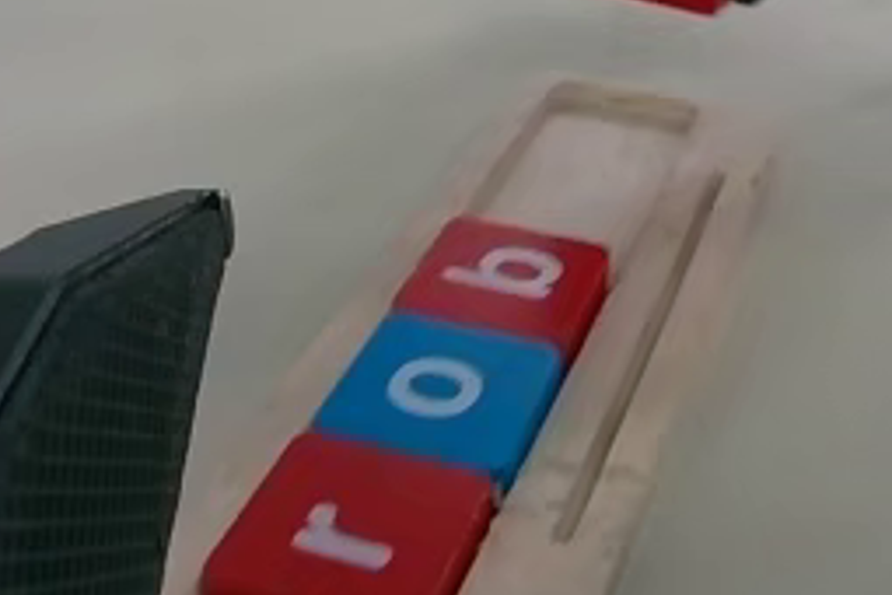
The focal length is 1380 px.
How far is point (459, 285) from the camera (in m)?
0.240
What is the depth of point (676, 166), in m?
0.300
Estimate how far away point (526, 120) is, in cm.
30.6
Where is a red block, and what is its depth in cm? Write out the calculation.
Location: (358, 537)
Edges: (243, 508), (464, 575)
Size in pixels = sqrt((464 - 243)^2 + (575 - 508)^2) = 231 px
Real size ≈ 3.3 cm
Distance from the camera = focal length * real size / size in pixels = 1380 * 3.3 / 231 = 19.7 cm
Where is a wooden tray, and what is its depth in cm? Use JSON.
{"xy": [652, 180], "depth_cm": 29.5}
